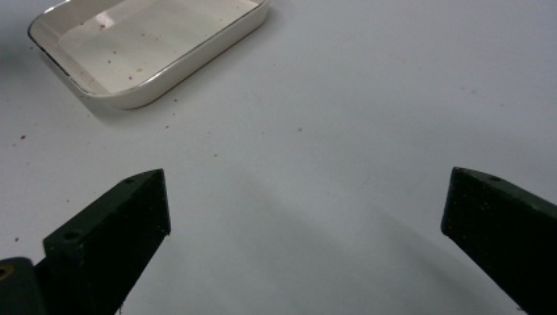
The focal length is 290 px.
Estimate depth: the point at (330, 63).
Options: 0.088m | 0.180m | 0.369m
0.180m
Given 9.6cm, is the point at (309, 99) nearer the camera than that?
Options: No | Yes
No
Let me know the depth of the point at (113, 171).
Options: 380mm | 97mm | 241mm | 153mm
153mm
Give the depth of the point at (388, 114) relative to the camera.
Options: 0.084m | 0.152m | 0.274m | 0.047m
0.152m
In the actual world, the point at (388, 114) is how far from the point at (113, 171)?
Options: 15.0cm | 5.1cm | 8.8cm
15.0cm
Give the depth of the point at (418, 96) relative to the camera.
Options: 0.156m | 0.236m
0.156m
